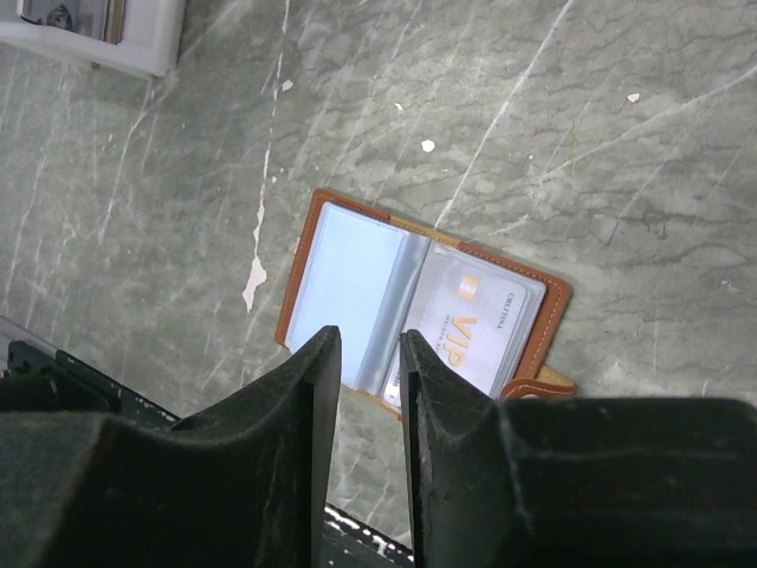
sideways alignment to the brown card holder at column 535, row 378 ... right by 7 centimetres
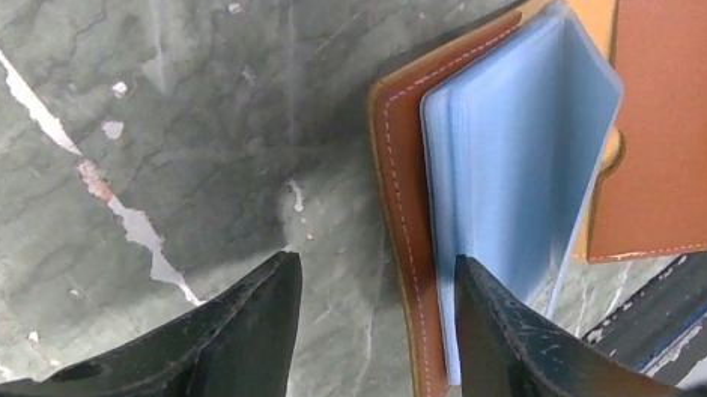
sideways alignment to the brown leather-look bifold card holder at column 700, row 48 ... right by 9 centimetres
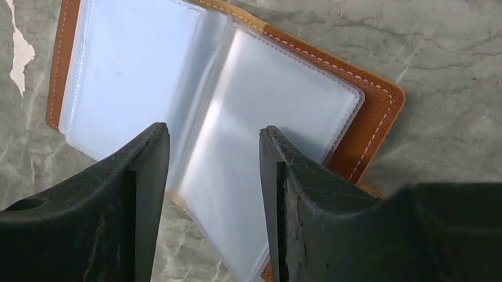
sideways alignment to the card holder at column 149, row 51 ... left by 3 centimetres
